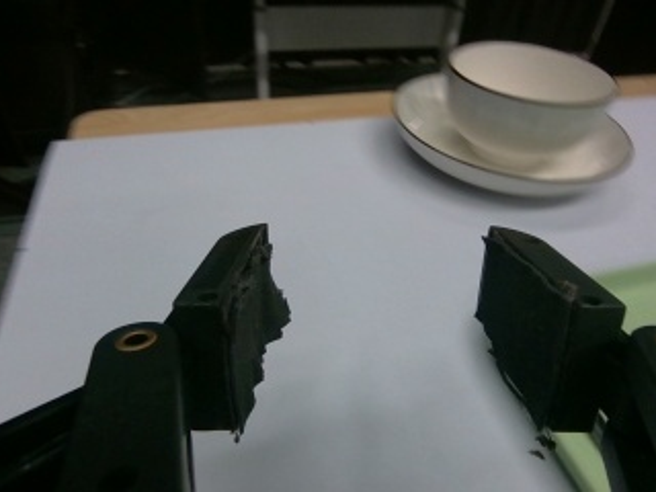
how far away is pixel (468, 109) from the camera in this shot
I'd estimate 30.0 cm.
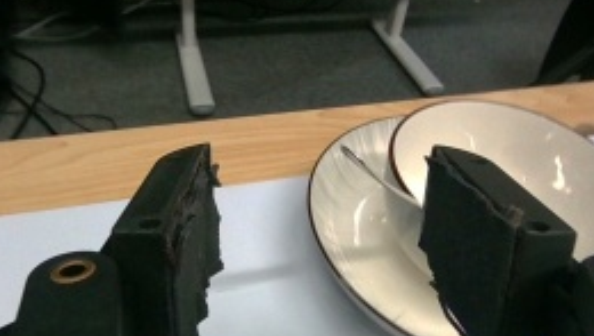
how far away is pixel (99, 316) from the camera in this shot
I'd estimate 5.9 cm.
